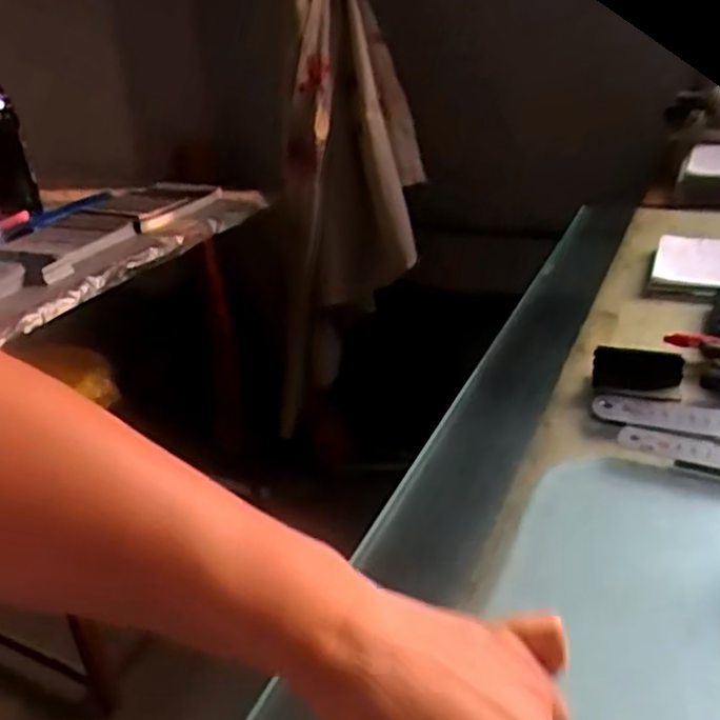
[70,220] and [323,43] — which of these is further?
[323,43]

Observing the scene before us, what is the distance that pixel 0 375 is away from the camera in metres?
0.27

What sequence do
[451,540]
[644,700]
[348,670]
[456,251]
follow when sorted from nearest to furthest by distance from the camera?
[348,670] → [644,700] → [451,540] → [456,251]

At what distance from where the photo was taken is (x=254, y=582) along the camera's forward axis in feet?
0.89

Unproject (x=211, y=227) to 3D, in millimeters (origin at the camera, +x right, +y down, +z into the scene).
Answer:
(-270, -239, 1353)

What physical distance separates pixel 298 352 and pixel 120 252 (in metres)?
0.64

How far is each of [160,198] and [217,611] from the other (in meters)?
1.27

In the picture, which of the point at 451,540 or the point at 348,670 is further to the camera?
the point at 451,540

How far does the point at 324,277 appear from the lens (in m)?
1.66

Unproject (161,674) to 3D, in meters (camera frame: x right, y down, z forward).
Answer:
(-0.364, 0.576, 1.368)

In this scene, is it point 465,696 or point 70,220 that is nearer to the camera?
point 465,696

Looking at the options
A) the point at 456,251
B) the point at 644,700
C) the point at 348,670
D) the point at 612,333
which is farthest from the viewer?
the point at 456,251

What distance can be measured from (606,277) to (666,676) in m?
0.58

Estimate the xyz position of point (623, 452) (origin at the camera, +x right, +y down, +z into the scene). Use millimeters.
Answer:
(201, 70, 570)

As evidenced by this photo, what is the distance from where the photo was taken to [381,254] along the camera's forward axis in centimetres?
161.4

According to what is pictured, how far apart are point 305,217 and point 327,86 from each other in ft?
0.93

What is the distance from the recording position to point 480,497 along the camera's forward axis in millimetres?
538

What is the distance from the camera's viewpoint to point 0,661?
1.51 m

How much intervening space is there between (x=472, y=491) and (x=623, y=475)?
4.41 inches

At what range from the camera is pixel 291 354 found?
69.50 inches

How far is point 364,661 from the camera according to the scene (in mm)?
269

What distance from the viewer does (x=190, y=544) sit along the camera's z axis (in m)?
0.27

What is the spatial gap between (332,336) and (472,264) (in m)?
0.36
